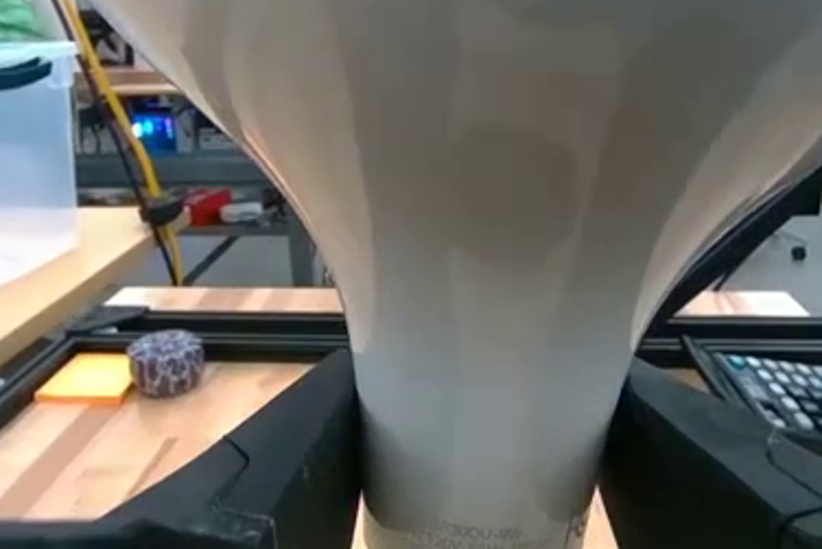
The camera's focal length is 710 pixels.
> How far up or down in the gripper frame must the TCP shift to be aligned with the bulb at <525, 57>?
0.052 m up
